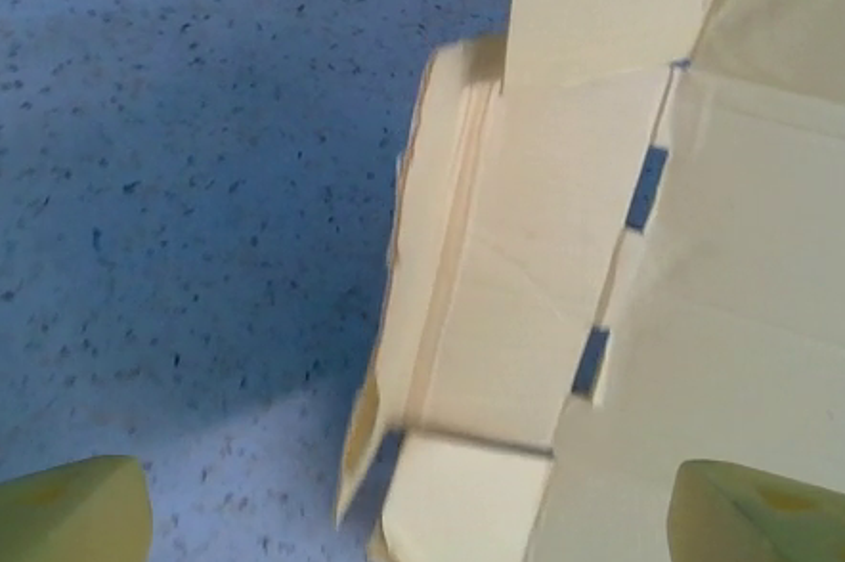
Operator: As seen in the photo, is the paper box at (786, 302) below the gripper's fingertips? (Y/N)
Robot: N.
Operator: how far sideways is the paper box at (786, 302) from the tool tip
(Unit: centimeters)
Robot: It comes to 7.7 cm to the right.
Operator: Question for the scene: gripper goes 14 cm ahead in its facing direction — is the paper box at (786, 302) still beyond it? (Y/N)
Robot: N
